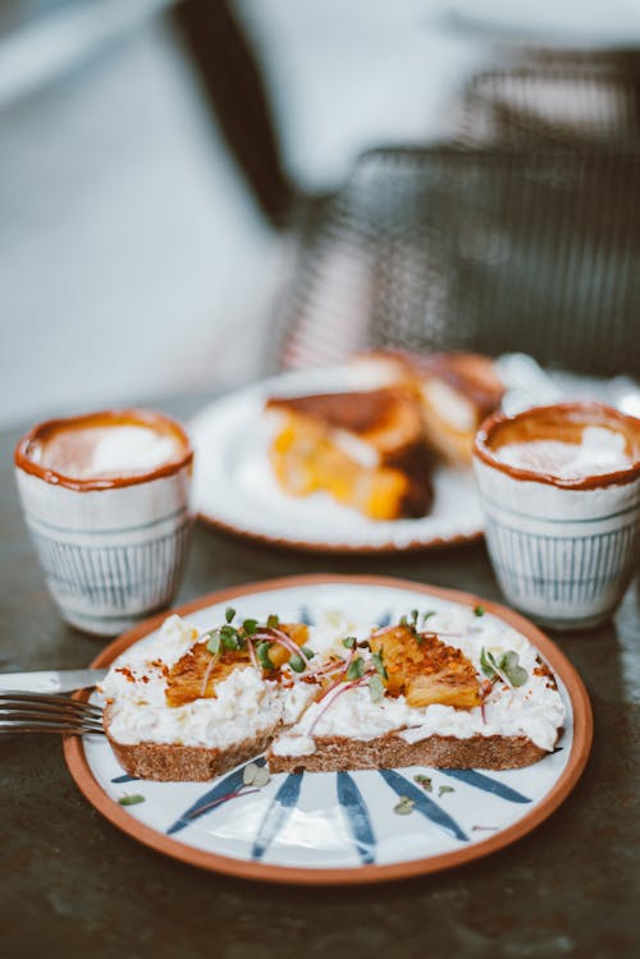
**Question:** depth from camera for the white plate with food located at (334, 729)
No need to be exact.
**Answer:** 64 cm.

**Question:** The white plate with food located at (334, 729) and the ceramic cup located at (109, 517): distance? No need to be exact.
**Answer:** 16 cm.

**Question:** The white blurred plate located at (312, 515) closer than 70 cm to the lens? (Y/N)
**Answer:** N.

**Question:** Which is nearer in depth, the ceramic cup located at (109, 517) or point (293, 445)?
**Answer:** The ceramic cup located at (109, 517).

